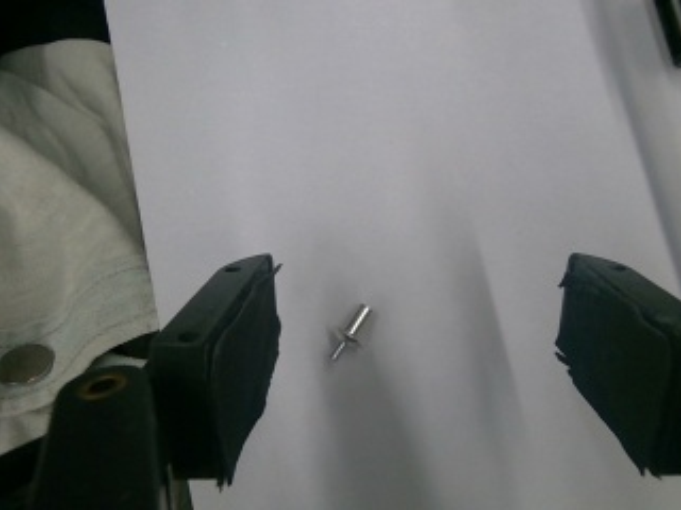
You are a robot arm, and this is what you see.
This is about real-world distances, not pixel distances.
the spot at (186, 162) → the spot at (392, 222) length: 2.5 inches
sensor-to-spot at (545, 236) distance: 4.9 inches
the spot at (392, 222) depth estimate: 5.2 inches
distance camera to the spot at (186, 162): 5.5 inches
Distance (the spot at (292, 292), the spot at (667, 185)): 4.3 inches
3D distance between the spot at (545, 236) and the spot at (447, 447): 2.5 inches
